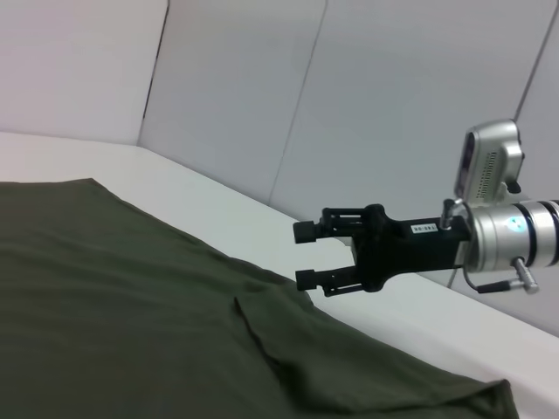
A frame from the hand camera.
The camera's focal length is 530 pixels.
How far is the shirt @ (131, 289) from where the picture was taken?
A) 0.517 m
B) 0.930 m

A) 0.517 m

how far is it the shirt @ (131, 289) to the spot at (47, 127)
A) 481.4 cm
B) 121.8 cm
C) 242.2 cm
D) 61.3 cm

D) 61.3 cm

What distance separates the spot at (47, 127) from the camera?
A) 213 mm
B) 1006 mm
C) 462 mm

B) 1006 mm

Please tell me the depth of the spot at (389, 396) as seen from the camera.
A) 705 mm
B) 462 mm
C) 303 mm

B) 462 mm

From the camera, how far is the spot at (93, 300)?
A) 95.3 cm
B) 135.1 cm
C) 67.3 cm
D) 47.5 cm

D) 47.5 cm

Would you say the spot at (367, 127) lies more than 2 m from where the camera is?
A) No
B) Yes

A) No

